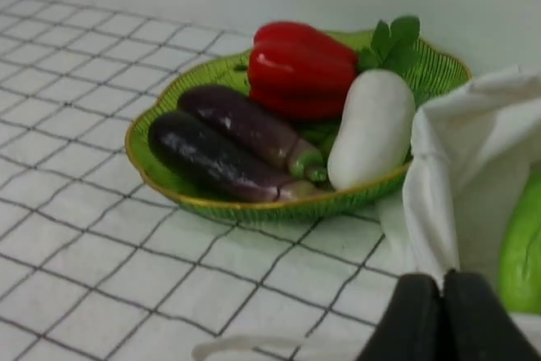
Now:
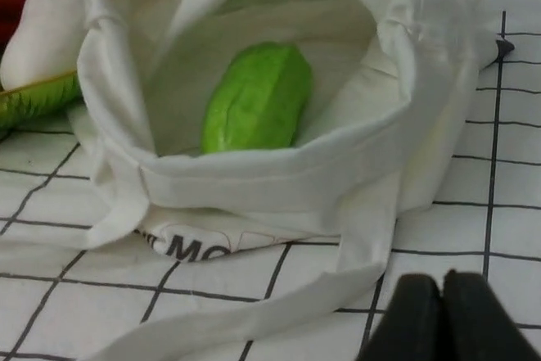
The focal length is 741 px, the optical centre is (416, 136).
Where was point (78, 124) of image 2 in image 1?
[385, 217]
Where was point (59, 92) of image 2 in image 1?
[376, 190]
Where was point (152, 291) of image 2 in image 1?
out of view
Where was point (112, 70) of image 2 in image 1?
[432, 202]
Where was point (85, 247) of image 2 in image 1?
hidden
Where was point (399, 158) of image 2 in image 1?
out of view
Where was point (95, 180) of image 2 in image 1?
hidden
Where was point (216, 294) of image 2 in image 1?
out of view
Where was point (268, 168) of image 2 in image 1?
out of view
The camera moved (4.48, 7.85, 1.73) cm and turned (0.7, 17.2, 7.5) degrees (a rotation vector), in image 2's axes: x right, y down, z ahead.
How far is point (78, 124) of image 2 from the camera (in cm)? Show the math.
Match in image 1: (385, 217)
Lens distortion: small
With the camera's turn undone = (385, 217) rotated by (-0.7, -17.2, -7.5) degrees = (165, 250)
Shift in y = 250 - 124 = 126 px
Pixels from centre = 250 - 136 = 114 px
Depth = (focal length * move down - pixels from centre * move ahead) / shift = (741 * 7.85 - 114 * 1.73) / 126 = (5816.85 - 197.22) / 126 = 5619.63 / 126 = 44.6 cm
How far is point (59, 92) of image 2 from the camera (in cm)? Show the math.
Match in image 1: (376, 190)
Lens distortion: small
With the camera's turn undone = (376, 190) rotated by (-0.7, -17.2, -7.5) degrees = (151, 223)
Shift in y = 223 - 92 = 131 px
Pixels from centre = 223 - 136 = 87 px
Depth = (focal length * move down - pixels from centre * move ahead) / shift = (741 * 7.85 - 87 * 1.73) / 131 = (5816.85 - 150.51) / 131 = 5666.34 / 131 = 43.3 cm
